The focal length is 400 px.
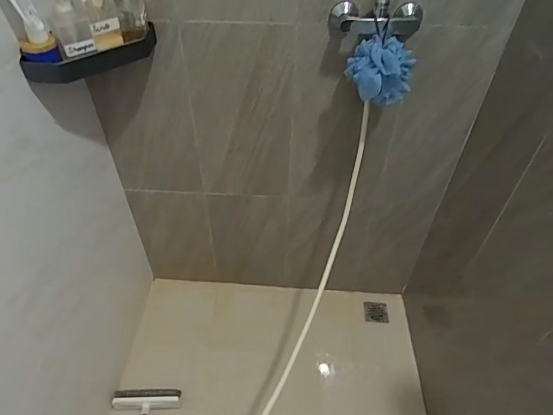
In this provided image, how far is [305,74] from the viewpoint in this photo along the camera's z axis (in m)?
1.058

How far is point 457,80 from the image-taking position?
105.8cm

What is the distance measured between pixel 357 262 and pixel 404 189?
0.385 metres

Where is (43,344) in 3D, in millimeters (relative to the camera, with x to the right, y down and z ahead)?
(-580, 340, 988)

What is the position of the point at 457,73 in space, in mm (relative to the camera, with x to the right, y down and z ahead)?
(466, -345, 1046)

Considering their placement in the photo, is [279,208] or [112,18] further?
[279,208]

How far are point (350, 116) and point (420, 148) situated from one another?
0.277 meters

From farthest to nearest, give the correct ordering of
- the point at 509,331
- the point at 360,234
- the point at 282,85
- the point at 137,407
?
the point at 360,234
the point at 137,407
the point at 282,85
the point at 509,331

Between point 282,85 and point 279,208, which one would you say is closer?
point 282,85

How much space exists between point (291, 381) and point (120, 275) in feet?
2.294

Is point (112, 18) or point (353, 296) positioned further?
point (353, 296)

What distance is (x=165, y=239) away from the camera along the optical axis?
151.9 cm

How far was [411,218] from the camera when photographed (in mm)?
1430

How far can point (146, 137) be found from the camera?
3.965ft

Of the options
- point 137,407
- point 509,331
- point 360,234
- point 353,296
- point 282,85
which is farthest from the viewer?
point 353,296

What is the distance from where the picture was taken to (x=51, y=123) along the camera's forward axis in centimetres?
92.0

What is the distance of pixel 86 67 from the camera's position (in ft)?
3.328

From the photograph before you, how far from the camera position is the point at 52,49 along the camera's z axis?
827 mm

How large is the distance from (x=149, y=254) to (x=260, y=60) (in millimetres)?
888

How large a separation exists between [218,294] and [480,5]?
54.29 inches

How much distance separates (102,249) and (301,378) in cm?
80.9

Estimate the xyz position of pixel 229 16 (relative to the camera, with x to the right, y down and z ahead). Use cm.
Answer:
(-11.6, -46.6, 97.0)

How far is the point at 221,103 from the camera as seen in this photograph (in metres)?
1.122
